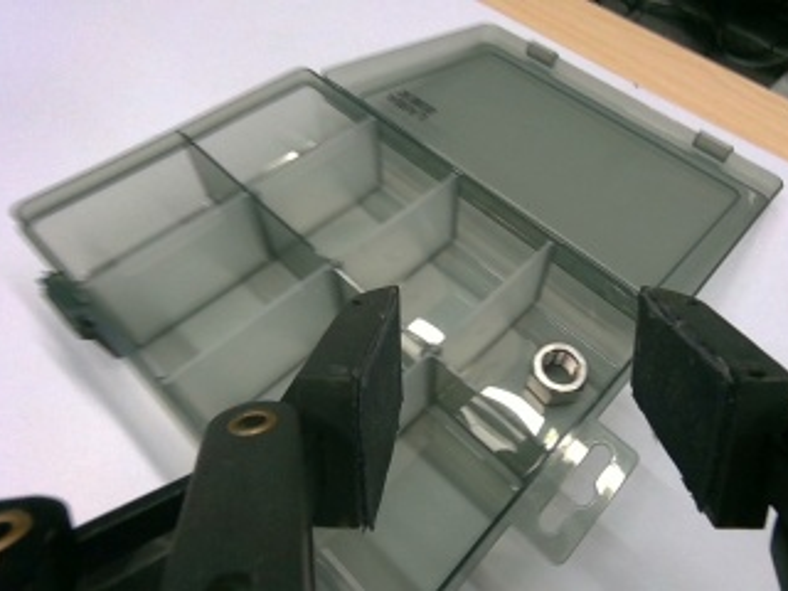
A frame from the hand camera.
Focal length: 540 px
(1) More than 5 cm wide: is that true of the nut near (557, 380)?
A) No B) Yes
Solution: A
